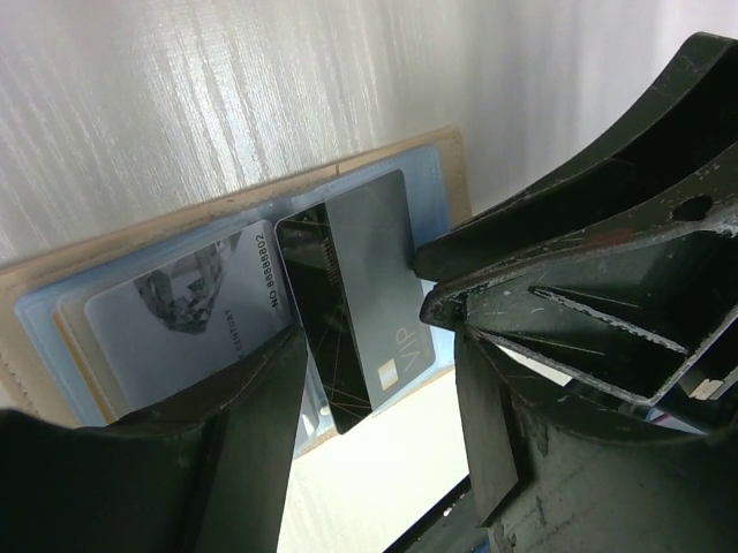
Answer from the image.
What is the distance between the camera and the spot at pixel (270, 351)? 11.4 cm
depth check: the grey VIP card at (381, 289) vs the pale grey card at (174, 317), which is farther the grey VIP card
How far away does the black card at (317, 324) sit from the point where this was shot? 15.1 cm
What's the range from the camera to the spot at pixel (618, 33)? 21.7 cm
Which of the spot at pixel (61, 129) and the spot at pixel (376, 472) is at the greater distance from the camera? the spot at pixel (376, 472)
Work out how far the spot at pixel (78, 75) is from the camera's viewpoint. 9.9 cm
